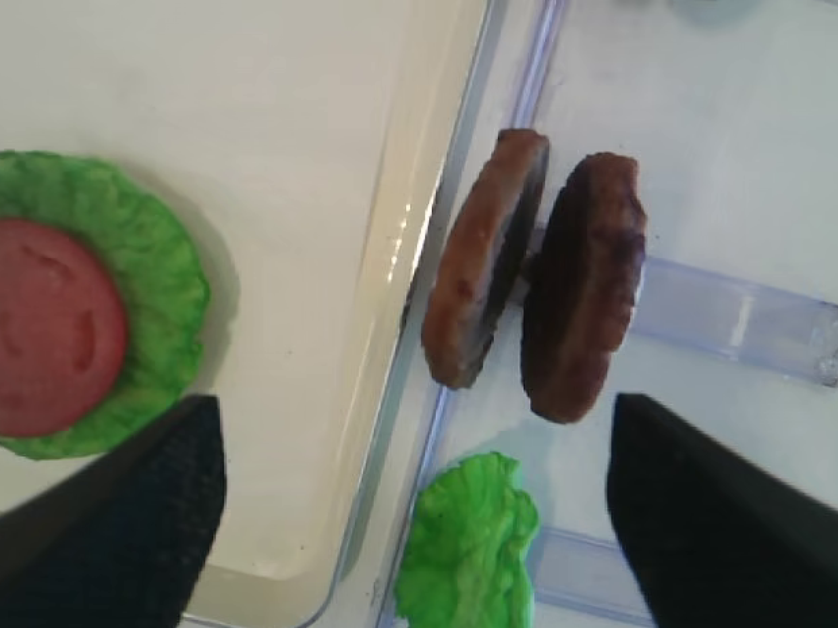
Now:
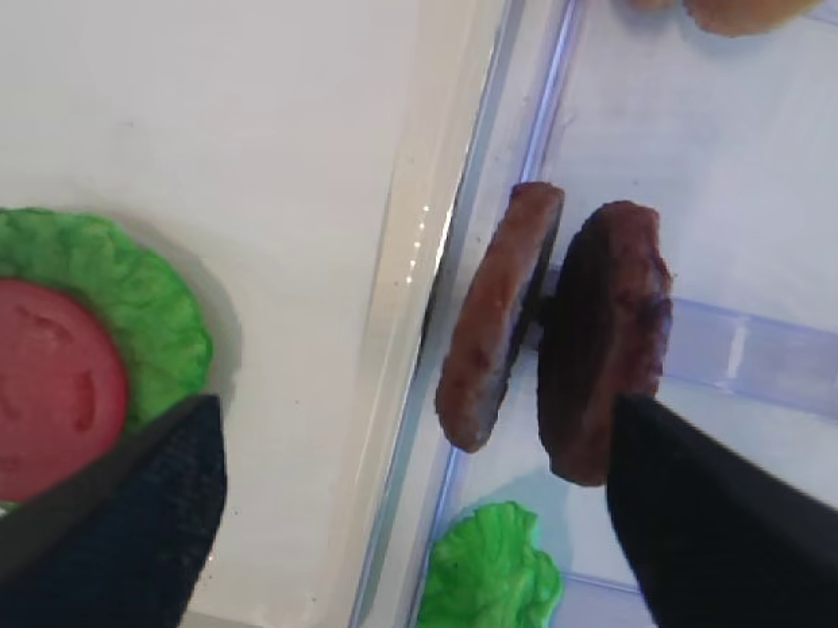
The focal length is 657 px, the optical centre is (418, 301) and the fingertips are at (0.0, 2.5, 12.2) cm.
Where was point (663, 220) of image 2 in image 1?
[641, 169]
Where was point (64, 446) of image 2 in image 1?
[64, 385]
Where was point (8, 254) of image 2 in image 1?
[15, 196]
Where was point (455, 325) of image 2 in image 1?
[441, 259]
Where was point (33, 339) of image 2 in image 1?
[36, 278]
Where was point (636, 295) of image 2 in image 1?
[611, 229]
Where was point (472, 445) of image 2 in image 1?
[456, 378]
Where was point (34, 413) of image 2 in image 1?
[36, 351]
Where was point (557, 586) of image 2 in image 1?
[536, 522]
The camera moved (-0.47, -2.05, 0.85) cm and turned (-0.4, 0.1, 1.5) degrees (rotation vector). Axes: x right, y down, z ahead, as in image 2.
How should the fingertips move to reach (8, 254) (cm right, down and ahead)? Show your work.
Same point in image 1: (15, 196)
Lens distortion: small
With the camera's turn undone = (15, 196) rotated by (0.4, -0.1, -1.5) degrees = (10, 202)
Disparity in y = 202 - 254 = -52 px
Pixels from centre = 202 - 301 = -99 px
Depth = (focal length * move down - pixels from centre * move ahead) / disparity = (657 * (-2.05) - (-99) * 0.85) / (-52) = (-1346.85 - (-84.15)) / (-52) = -1262.7 / (-52) = 24.3 cm
Right of the camera: about -14.9 cm
Down from the camera: about -1.7 cm
From the fingertips = (right, down, depth) - fingertips = (-14.9, -1.7, 24.3) - (0.0, 2.5, 12.2) = (-14.9, -4.2, 12.1) cm
Between the fingers? no
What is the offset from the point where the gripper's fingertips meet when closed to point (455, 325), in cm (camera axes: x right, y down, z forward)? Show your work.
Same point in image 1: (441, 259)
Lens distortion: small
With the camera's turn undone = (441, 259) rotated by (0.4, -0.1, -1.5) degrees = (439, 254)
Disparity in y = 254 - 325 = -71 px
Pixels from centre = 254 - 301 = -47 px
Depth = (focal length * move down - pixels from centre * move ahead) / disparity = (657 * (-2.05) - (-47) * 0.85) / (-71) = (-1346.85 - (-39.95)) / (-71) = -1306.9 / (-71) = 18.4 cm
Right of the camera = (x - centre x) * depth / focal length = (455 - 418) * 18.4 / 657 = 1.0 cm
Down from the camera = (y - centre y) * depth / focal length = (325 - 301) * 18.4 / 657 = 0.7 cm
From the fingertips = (right, down, depth) - fingertips = (1.0, 0.7, 18.4) - (0.0, 2.5, 12.2) = (1.0, -1.8, 6.2) cm
Between the fingers? no
